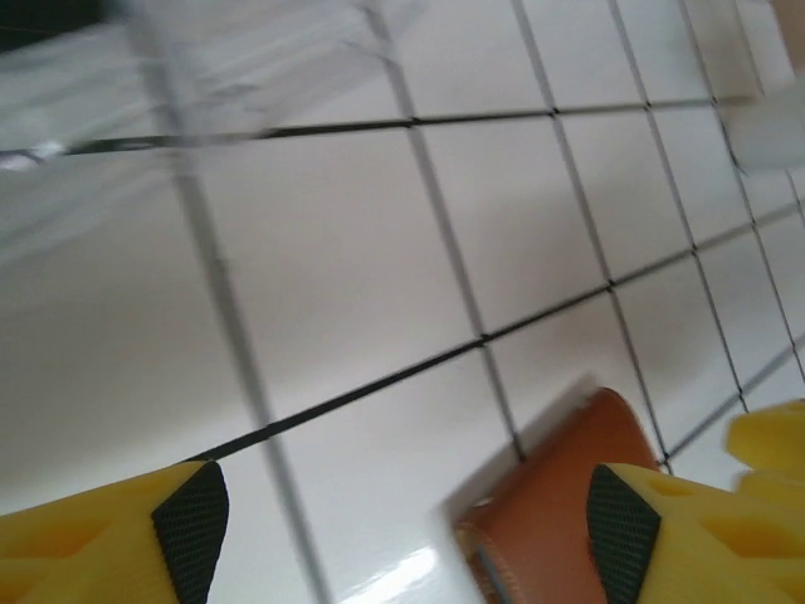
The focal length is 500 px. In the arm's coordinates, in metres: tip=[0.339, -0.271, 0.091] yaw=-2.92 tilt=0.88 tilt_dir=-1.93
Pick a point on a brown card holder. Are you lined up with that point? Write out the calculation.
Brown card holder: pixel (523, 540)
Where the gripper would land if lowered vertically: (268, 461)
Gap right in the image: about 0.092 m
Gap up in the image: about -0.031 m
Image right, in the arm's axes = (cos(yaw), sin(yaw)) = (cos(-2.92), sin(-2.92)) = (-0.976, -0.220)
Image up, in the arm's axes = (-sin(yaw), cos(yaw)) = (0.220, -0.976)
Move = gap right * image right + gap up * image up = 0.092 * (-0.976, -0.220) + (-0.031) * (0.220, -0.976) = (-0.097, 0.010) m
New position = tip + move = (0.339, -0.271) + (-0.097, 0.010) = (0.242, -0.261) m
Length of the move = sqrt((-0.097)^2 + 0.010^2) = 0.098 m
Lined up (within 0.02 m)? 0.098 >= 0.02, so no
